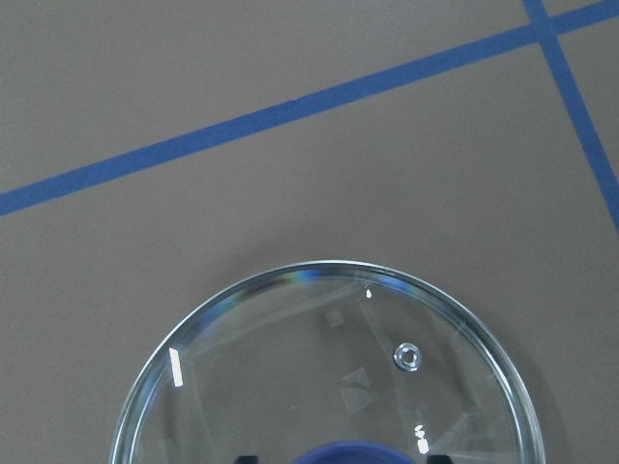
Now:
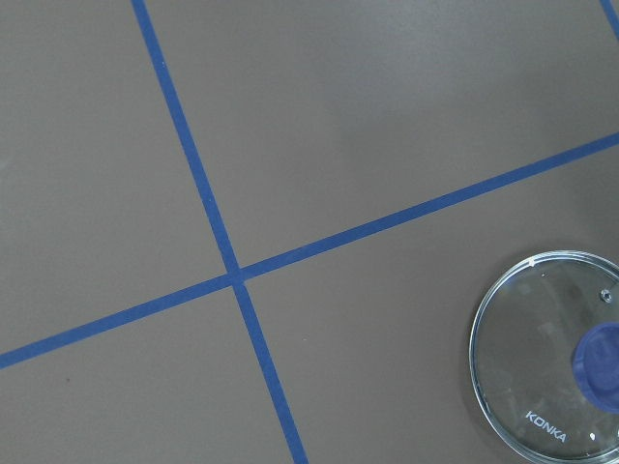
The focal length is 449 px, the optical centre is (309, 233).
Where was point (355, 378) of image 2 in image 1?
out of view
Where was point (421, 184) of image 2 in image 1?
[83, 136]
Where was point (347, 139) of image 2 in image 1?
out of view
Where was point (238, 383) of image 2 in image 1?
out of view
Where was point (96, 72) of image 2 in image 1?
out of view
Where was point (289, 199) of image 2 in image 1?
out of view
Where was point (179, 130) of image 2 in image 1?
out of view
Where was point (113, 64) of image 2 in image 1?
out of view
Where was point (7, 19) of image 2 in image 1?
out of view
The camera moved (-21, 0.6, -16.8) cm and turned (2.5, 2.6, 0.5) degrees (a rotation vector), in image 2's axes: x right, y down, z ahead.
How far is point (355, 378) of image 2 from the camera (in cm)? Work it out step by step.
Match in image 1: out of view, so can't triangulate
Depth by eye ≈ 35.1 cm
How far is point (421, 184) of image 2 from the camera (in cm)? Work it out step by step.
Match in image 1: (83, 136)
Lens distortion: small
Without the rotation = (83, 136) rotated by (-2.5, -2.6, -0.5) degrees = (58, 156)
Parallax in x = 58 - 421 = -363 px
Pixels from centre = 58 - 309 = -251 px
Depth = (focal length · move right - pixels from centre · move ahead) / parallax = (449 · (-21) - (-251) · (-16.8)) / (-363) = (-9429 - 4216.8) / (-363) = -13645.8 / (-363) = 37.6 cm
